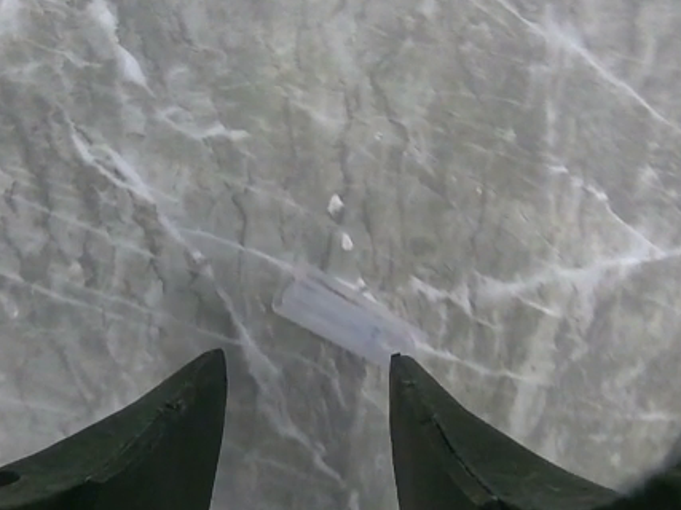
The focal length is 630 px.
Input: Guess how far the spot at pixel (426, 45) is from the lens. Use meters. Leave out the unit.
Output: 0.144
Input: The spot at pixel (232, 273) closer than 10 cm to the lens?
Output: no
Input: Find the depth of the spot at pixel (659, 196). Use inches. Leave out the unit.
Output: 7.0
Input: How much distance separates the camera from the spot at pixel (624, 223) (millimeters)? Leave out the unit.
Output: 178
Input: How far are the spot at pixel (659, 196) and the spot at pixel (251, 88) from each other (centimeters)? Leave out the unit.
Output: 11.7
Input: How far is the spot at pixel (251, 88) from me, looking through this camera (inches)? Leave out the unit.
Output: 5.5
